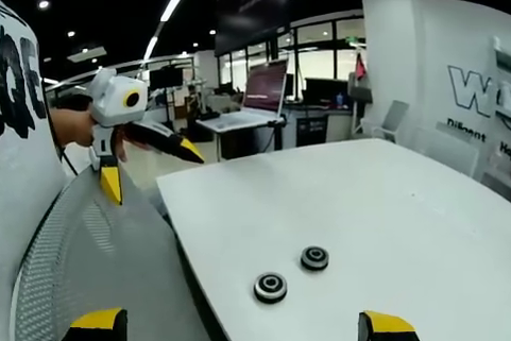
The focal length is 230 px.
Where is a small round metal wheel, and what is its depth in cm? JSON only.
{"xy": [269, 285], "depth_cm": 27.2}
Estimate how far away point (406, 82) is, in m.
1.421
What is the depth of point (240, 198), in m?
0.495
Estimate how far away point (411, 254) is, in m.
0.304
